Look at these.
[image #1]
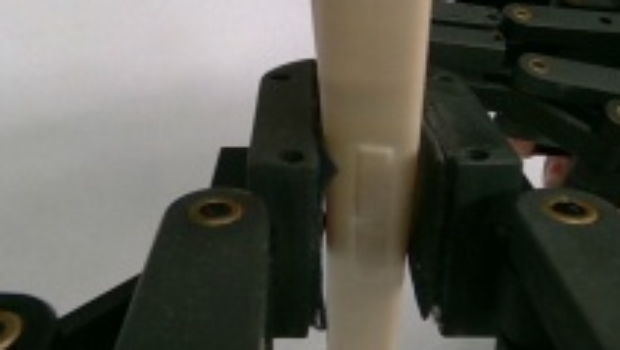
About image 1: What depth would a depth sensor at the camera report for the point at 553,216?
75 mm.
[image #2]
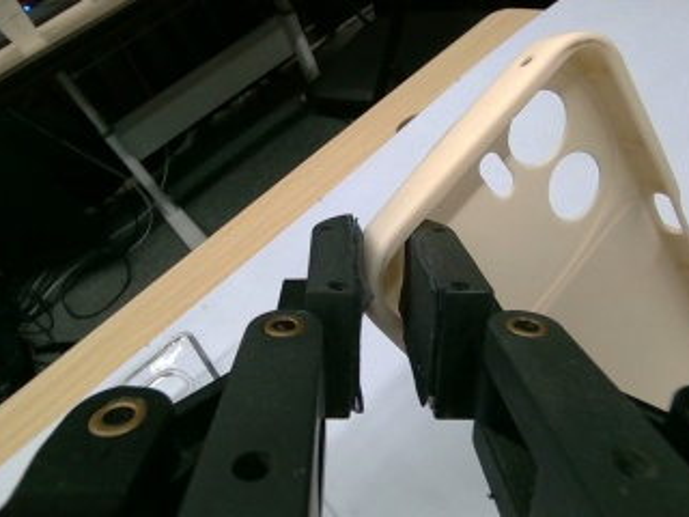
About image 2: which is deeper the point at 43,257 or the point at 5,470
The point at 43,257.
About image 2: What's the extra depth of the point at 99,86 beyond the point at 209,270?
1085 mm.
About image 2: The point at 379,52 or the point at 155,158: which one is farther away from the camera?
The point at 155,158.
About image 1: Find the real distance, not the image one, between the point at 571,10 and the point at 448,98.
113 mm.
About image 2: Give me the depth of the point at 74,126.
1572 mm.
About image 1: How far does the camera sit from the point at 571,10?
191 mm.
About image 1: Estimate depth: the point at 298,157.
86 mm.
